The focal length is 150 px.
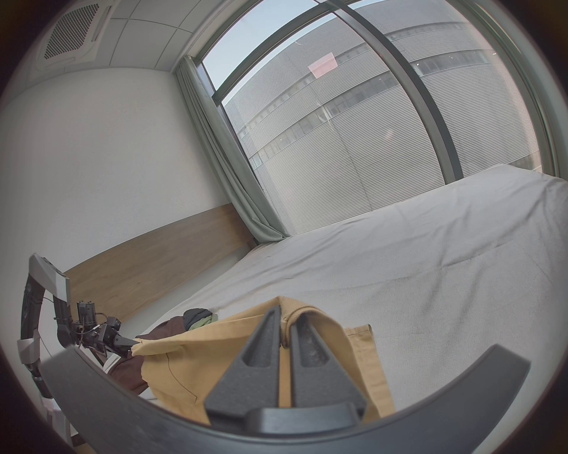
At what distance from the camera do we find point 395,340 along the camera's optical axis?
17.1 cm

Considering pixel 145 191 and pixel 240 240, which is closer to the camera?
pixel 145 191

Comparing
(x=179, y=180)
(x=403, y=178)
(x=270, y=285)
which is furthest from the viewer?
(x=179, y=180)

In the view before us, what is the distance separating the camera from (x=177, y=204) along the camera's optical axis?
1006 millimetres

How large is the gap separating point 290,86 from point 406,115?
880mm

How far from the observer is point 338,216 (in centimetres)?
109.3

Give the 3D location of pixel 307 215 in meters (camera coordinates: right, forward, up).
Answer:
(0.195, 1.226, 0.093)

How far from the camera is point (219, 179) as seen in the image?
1.283m

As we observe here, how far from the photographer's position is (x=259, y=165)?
4.288 ft

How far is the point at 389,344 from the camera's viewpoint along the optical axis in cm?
17.0

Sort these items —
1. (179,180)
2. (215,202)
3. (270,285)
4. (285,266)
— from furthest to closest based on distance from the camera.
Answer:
(215,202) → (179,180) → (285,266) → (270,285)

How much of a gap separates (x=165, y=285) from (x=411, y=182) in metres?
1.658

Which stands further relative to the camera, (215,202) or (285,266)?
(215,202)

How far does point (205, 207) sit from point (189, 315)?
92.4 centimetres

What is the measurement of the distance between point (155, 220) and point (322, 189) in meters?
1.208

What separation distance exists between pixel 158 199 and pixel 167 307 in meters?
0.732

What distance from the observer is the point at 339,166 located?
3.260 feet

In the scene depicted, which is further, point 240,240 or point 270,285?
point 240,240

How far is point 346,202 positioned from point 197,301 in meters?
1.108

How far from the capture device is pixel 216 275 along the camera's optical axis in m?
1.077

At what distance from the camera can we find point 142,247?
2.345ft

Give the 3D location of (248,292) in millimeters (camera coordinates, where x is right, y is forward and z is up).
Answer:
(-135, 571, -259)

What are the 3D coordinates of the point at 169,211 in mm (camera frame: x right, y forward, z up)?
(-817, 951, 117)
